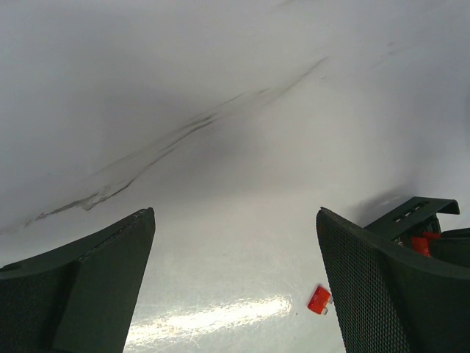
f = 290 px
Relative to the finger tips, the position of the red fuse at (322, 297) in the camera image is lower.
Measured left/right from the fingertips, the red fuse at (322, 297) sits 7 cm to the right.
